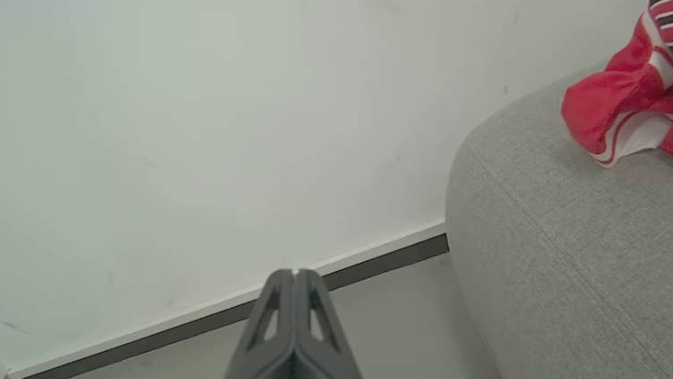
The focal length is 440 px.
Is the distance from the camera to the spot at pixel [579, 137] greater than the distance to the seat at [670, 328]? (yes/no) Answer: Yes
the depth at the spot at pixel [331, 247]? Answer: Depth: 0.795 metres.
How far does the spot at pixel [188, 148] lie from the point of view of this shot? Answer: Somewhere near 0.694 metres.
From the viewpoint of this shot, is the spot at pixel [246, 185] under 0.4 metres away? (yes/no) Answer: No
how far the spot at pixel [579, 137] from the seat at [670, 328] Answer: roughly 0.138 metres
